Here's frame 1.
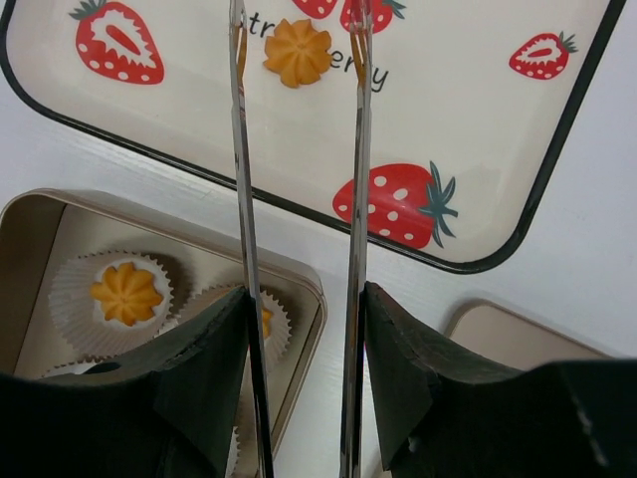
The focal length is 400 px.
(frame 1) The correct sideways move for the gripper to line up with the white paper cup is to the left.
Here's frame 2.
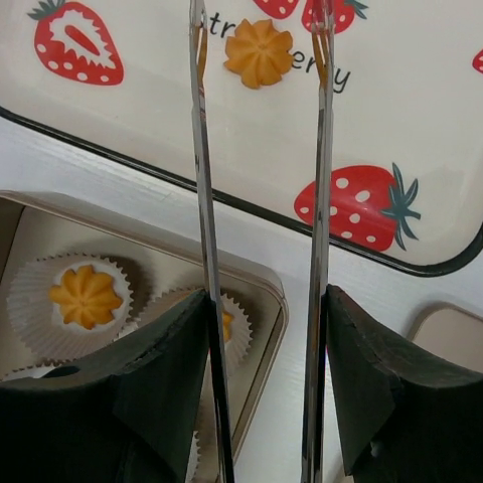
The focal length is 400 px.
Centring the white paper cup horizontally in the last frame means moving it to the right.
